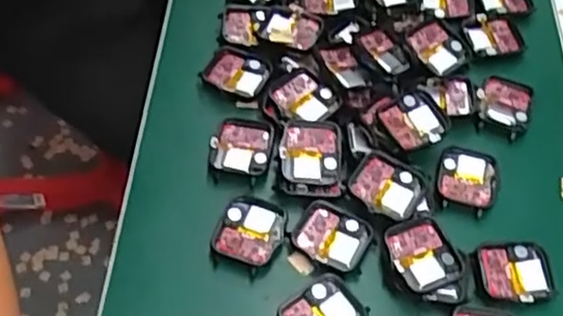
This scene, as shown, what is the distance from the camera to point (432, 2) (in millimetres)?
508

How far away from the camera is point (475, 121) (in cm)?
44.8

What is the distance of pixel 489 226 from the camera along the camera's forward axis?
1.329ft

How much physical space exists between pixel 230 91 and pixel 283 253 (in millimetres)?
123

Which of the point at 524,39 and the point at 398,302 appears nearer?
the point at 398,302

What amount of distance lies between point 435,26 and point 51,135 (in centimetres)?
98.3

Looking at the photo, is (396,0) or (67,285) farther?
(67,285)

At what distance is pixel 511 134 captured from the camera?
446 mm

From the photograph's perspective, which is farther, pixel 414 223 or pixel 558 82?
pixel 558 82

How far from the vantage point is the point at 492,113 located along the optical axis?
448 millimetres

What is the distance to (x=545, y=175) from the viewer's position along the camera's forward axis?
1.418ft

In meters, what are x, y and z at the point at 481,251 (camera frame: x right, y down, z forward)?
(0.118, 0.055, 0.394)

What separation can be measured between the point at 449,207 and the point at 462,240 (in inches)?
0.96

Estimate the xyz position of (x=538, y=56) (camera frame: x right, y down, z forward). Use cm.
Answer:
(18.9, -7.4, 48.7)

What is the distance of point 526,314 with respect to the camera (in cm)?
37.9

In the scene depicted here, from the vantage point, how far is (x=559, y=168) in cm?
43.7

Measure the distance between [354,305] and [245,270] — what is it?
0.07 m

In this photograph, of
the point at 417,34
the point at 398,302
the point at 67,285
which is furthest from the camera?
the point at 67,285

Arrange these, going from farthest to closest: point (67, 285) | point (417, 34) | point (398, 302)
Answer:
1. point (67, 285)
2. point (417, 34)
3. point (398, 302)

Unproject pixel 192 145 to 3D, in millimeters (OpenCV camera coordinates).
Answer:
(-57, -8, 435)

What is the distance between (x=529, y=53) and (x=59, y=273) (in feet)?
2.98

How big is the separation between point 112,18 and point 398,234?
0.56m

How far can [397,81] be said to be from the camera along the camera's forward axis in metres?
0.46
